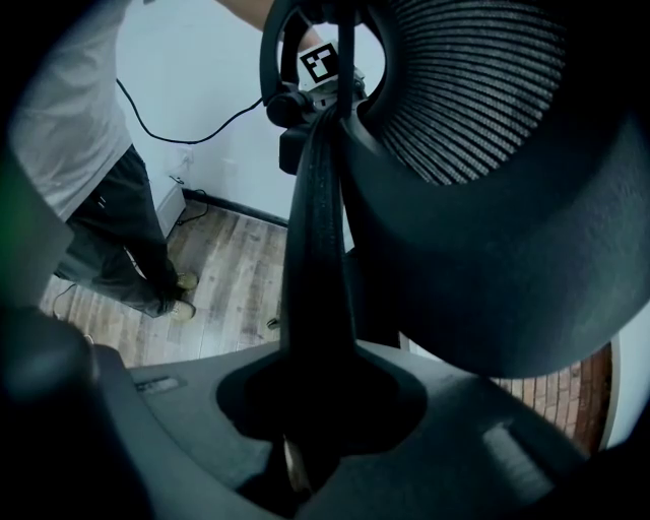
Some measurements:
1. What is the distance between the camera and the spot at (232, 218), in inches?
It's 42.4 inches away.
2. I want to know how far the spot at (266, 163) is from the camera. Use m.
It's about 0.788 meters away.
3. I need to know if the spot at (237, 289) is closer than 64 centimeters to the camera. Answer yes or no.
No
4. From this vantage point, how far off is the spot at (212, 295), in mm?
Depth: 819 millimeters.
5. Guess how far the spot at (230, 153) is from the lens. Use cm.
The spot at (230, 153) sits about 70.9 centimeters away.
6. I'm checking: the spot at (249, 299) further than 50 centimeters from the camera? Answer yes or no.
Yes
